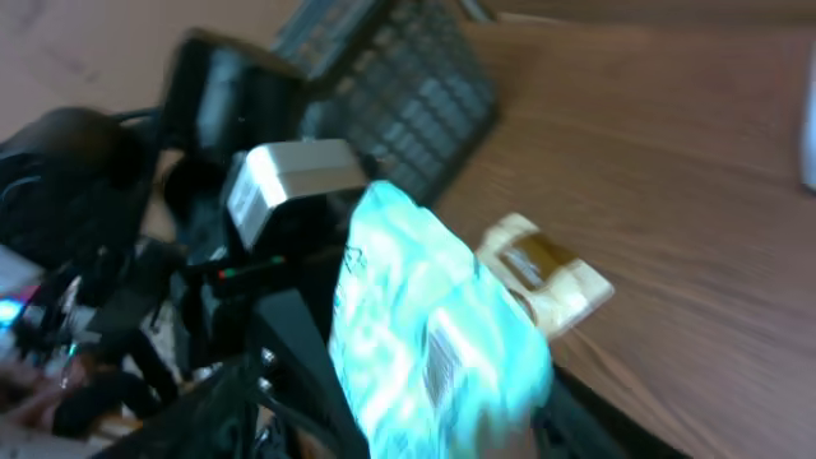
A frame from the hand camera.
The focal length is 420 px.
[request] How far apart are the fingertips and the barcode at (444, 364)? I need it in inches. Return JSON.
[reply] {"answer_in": 0.4}
